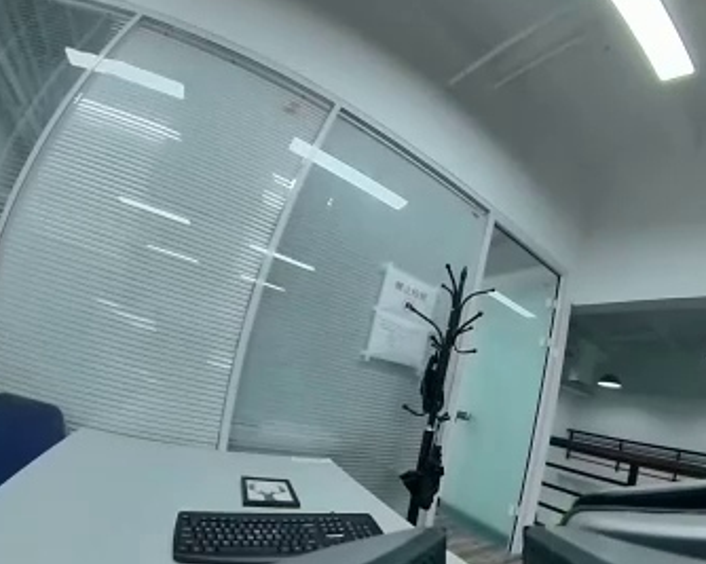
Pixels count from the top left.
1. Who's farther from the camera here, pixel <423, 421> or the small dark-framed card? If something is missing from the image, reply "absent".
Pixel <423, 421>.
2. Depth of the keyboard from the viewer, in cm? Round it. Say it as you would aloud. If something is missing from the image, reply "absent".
Fifty-four centimetres.
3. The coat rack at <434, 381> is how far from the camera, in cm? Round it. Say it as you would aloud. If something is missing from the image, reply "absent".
One hundred thirty-two centimetres.
